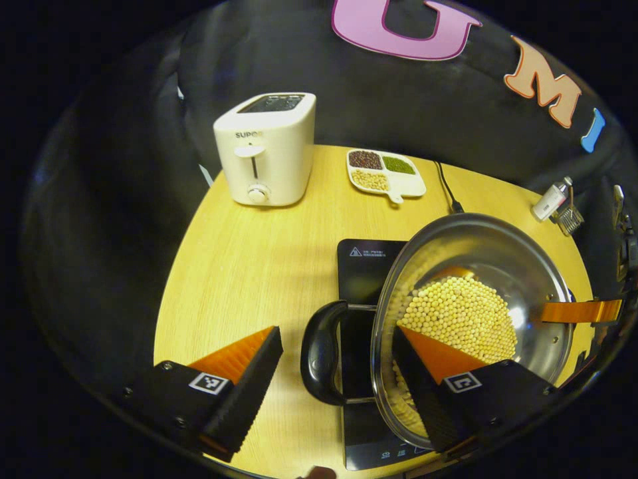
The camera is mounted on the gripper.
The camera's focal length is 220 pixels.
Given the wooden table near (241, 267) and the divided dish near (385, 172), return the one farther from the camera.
The divided dish.
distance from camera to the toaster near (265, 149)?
I'd say 23.3 cm.
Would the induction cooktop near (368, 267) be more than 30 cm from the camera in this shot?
no
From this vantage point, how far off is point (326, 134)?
44.2 cm from the camera.
